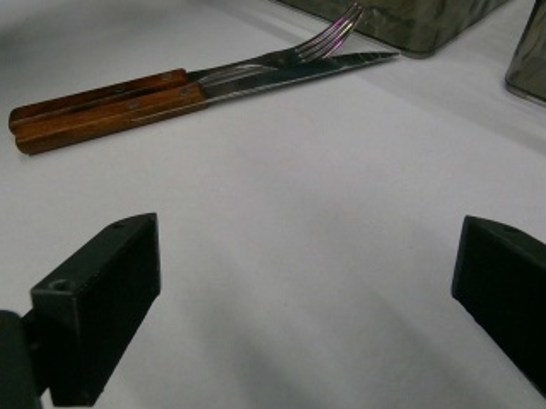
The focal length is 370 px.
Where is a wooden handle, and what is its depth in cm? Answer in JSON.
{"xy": [52, 123], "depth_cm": 18.9}
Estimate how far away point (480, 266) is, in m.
0.083
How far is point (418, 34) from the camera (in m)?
0.195
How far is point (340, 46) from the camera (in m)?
0.216
